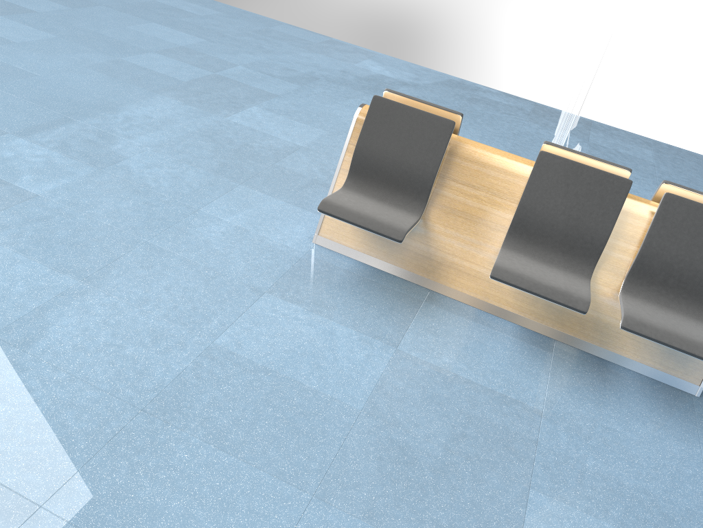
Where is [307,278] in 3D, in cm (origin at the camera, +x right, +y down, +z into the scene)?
(-24, 8, 335)

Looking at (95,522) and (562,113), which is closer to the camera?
(95,522)

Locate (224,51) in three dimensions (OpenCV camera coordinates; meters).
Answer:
(-1.42, -2.39, 6.84)

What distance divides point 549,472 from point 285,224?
2.10m

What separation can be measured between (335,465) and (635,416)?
1572 millimetres

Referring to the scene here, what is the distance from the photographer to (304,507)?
2136 millimetres

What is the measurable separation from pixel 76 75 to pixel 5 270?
2.96 metres

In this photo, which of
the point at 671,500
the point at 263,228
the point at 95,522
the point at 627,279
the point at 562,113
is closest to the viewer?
the point at 95,522

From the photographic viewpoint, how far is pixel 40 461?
6.77ft

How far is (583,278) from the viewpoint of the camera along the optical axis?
321 centimetres

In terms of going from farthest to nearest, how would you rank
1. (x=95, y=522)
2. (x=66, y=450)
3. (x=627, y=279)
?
(x=627, y=279)
(x=66, y=450)
(x=95, y=522)

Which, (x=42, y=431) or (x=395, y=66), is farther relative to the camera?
(x=395, y=66)

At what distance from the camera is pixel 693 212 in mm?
3051

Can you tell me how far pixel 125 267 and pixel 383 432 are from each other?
1.55 m

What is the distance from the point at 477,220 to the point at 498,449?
52.3 inches

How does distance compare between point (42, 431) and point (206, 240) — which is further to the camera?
point (206, 240)

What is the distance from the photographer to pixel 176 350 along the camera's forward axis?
266 cm

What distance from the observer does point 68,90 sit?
4.89 metres

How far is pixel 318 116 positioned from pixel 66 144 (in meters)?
2.32

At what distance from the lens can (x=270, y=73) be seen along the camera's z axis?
650cm

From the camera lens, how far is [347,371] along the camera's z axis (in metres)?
2.78

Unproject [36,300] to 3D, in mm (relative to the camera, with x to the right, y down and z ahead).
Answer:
(-1412, 165, 2730)

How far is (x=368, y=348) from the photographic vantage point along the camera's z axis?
9.68ft
